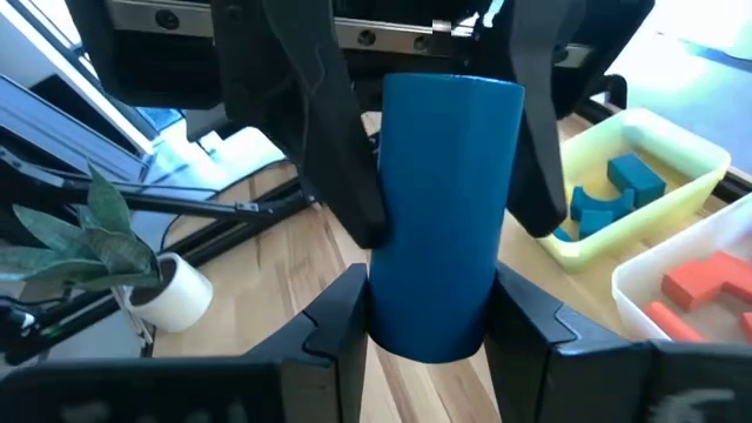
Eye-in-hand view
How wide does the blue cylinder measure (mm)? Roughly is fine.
25 mm.
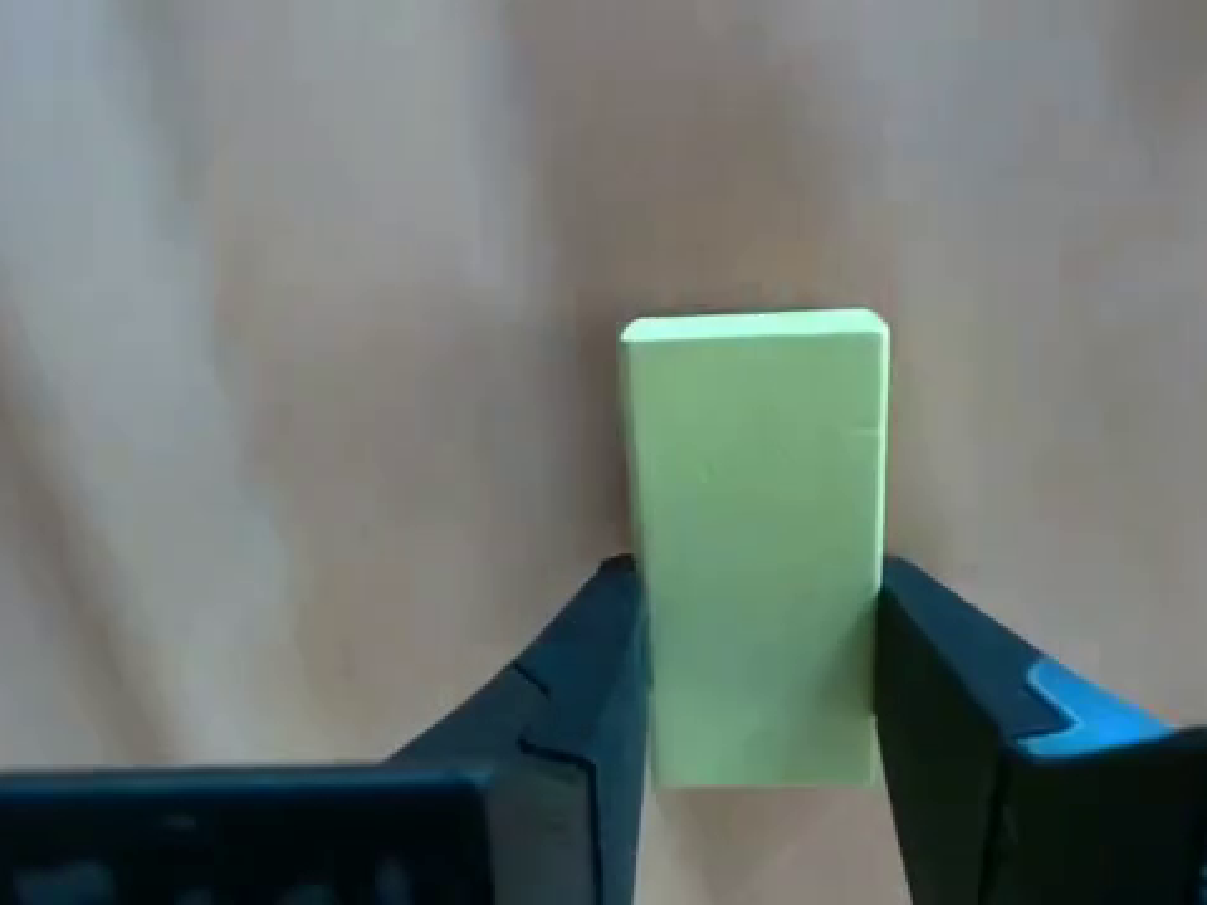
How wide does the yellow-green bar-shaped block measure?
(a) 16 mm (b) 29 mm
b
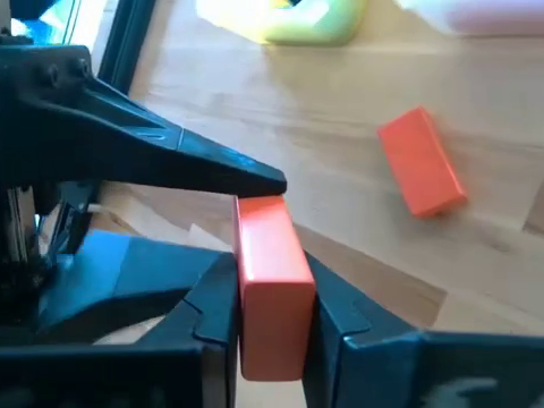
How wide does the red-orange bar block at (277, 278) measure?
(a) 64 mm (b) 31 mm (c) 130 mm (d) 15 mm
d
